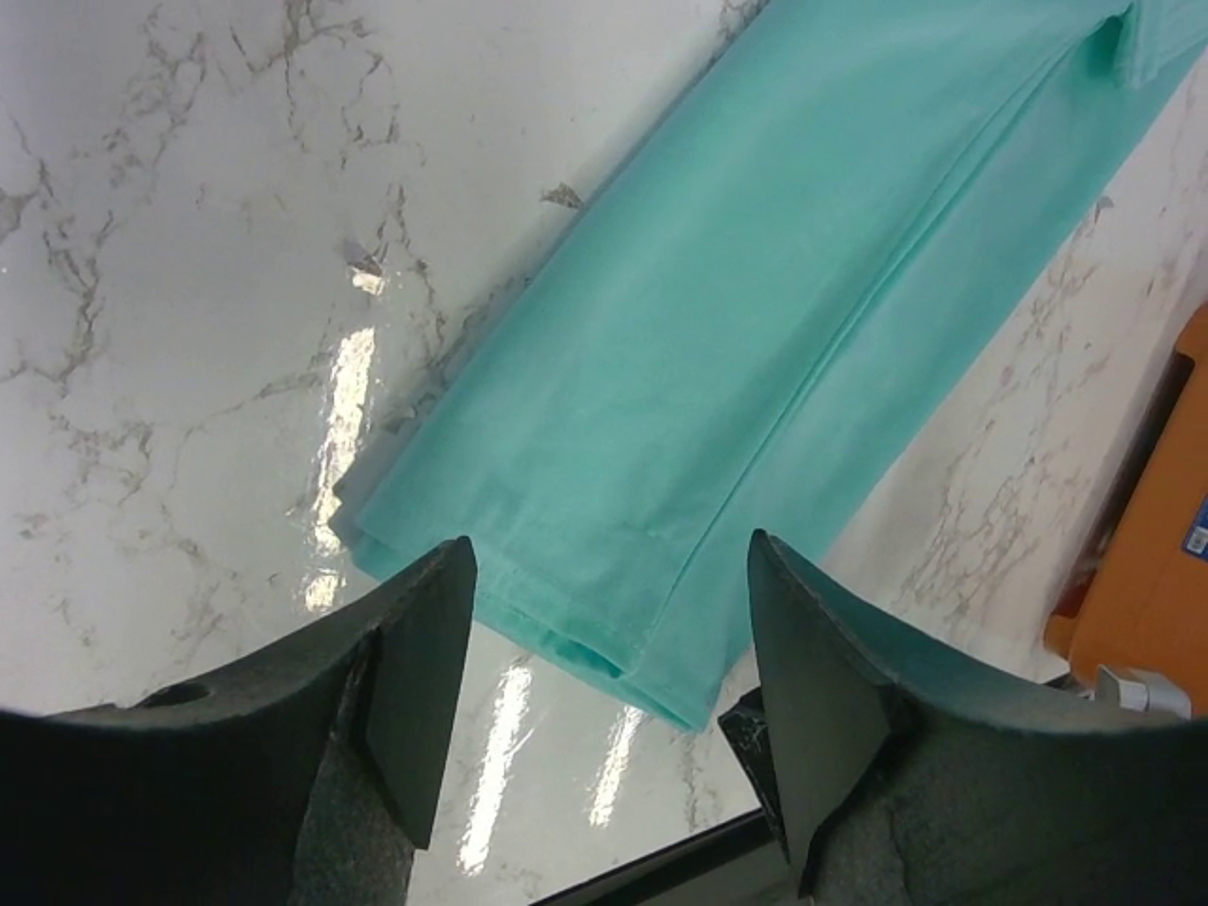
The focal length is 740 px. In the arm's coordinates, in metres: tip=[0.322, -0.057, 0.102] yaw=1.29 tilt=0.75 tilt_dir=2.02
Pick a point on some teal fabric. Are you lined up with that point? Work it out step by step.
Teal fabric: at (761, 310)
Going straight down, the gripper lands at: (430, 418)
Offset right in the image ≈ 0.135 m
Offset up in the image ≈ 0.015 m
Image right, in the arm's axes = (cos(yaw), sin(yaw)) = (cos(1.29), sin(1.29)) = (0.277, 0.961)
Image up, in the arm's axes = (-sin(yaw), cos(yaw)) = (-0.961, 0.277)
Move = offset right × image right + offset up × image up = 0.135 × (0.277, 0.961) + 0.015 × (-0.961, 0.277) = (0.023, 0.134) m
Target = tip + move = (0.322, -0.057) + (0.023, 0.134) = (0.345, 0.077) m
Distance to move = √(0.023² + 0.134²) = 0.136 m
Lined up (within 0.02 m)? 0.136 ≥ 0.02, so no
